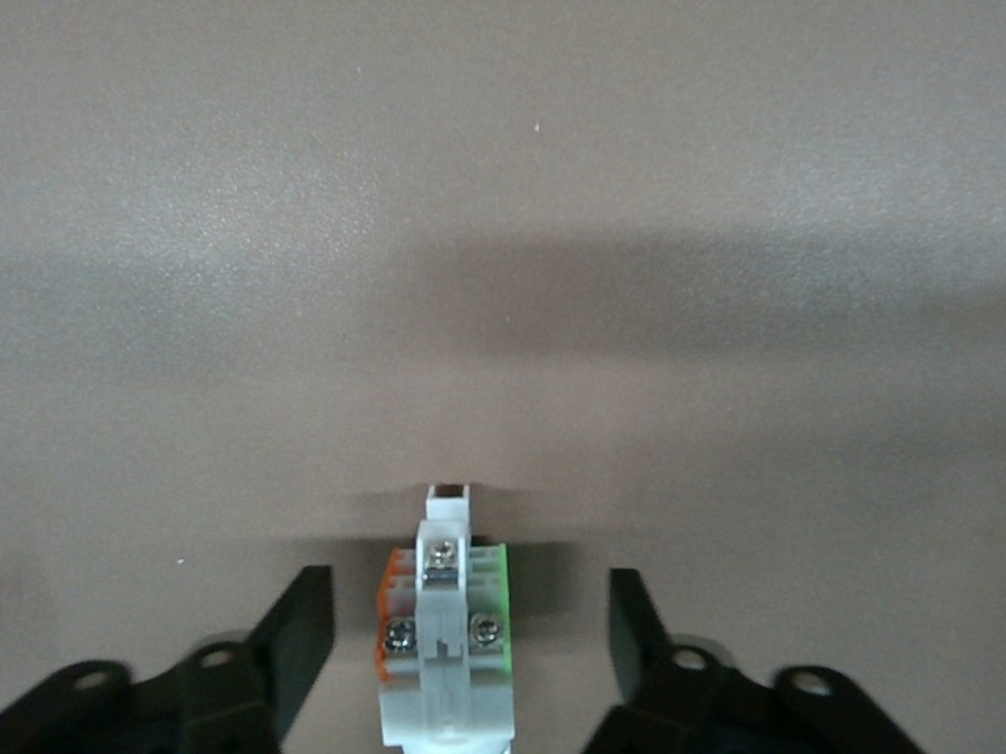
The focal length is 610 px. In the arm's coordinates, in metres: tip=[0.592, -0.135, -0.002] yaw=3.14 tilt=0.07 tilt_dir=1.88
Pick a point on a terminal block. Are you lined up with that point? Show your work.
Terminal block: pixel (442, 652)
Where the gripper would land: (469, 614)
Offset right in the picture ~ -0.005 m
Offset up in the picture ~ 0.009 m (measured parallel to the ground, though from here the point appears below the landing spot)
Picture right, in the arm's axes = (cos(yaw), sin(yaw)) = (cos(3.14), sin(3.14)) = (-1.000, 0.002)
Picture up, in the arm's axes = (-sin(yaw), cos(yaw)) = (-0.002, -1.000)
Move = offset right * picture right + offset up * picture up = -0.005 * (-1.000, 0.002) + 0.009 * (-0.002, -1.000) = (0.005, -0.009) m
New position = tip + move = (0.592, -0.135) + (0.005, -0.009) = (0.597, -0.144) m
Length of the move = sqrt(0.005**2 + (-0.009)**2) = 0.010 m
Lined up (within 0.02 m)? 0.010 < 0.02, so yes
